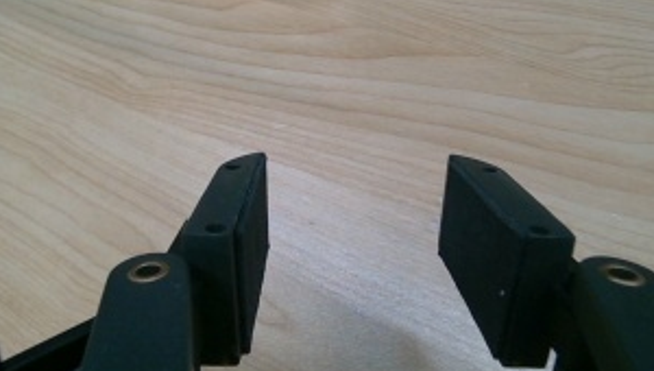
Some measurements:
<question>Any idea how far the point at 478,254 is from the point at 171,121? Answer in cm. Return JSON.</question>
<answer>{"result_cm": 13.4}</answer>
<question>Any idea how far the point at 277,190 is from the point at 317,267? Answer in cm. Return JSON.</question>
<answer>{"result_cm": 3.1}</answer>
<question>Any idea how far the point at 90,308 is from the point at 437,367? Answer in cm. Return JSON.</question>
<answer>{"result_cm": 9.8}</answer>
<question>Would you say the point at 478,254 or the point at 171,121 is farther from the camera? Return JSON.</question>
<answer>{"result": "point at 171,121"}</answer>
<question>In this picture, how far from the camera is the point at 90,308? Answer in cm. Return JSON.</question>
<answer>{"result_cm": 13.5}</answer>
